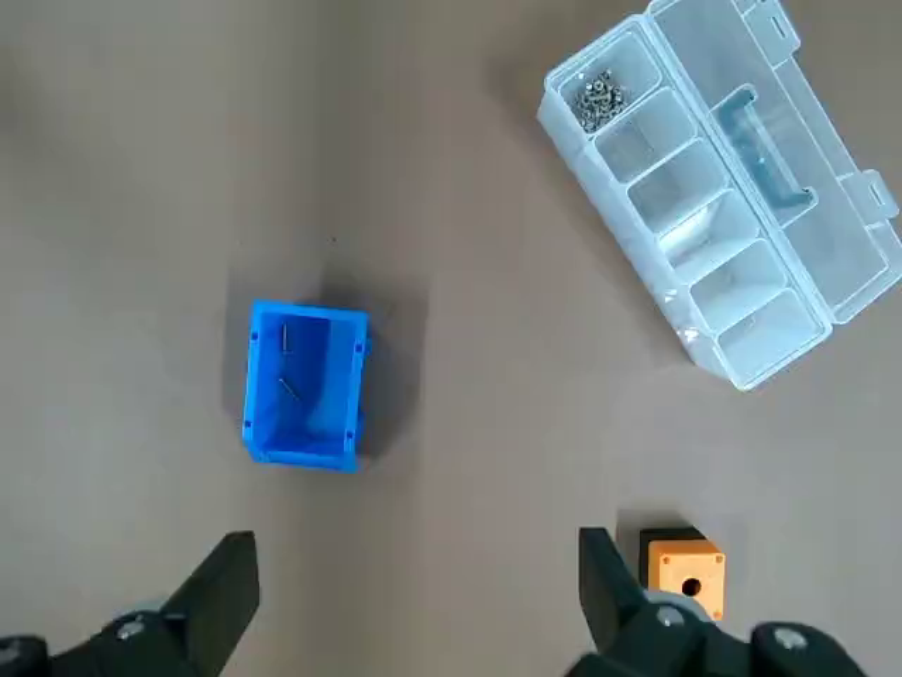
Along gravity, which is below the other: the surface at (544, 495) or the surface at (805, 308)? surface at (544, 495)
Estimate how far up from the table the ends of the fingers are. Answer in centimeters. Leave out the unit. 46.0
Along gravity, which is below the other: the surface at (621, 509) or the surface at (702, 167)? surface at (621, 509)
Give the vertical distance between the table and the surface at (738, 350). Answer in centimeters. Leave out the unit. 4.4
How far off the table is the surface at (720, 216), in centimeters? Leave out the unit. 4.6
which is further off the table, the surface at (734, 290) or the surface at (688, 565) surface at (688, 565)
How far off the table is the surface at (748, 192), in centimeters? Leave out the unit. 8.9
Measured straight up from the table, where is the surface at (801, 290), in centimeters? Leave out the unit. 8.8
